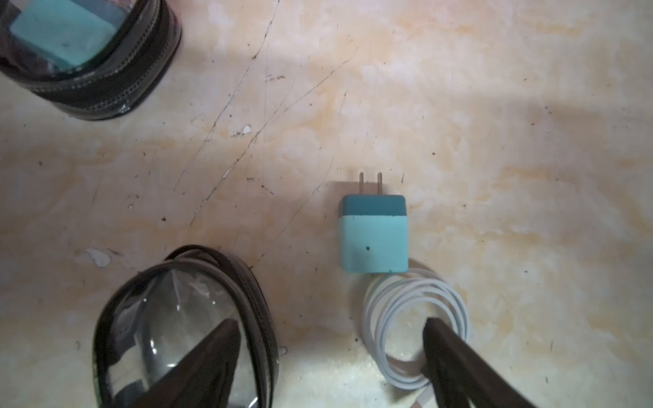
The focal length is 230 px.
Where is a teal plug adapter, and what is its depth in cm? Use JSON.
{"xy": [372, 223], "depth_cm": 13.8}
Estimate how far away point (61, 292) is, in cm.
13.7
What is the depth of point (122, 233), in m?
0.146
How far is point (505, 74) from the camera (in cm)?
20.5
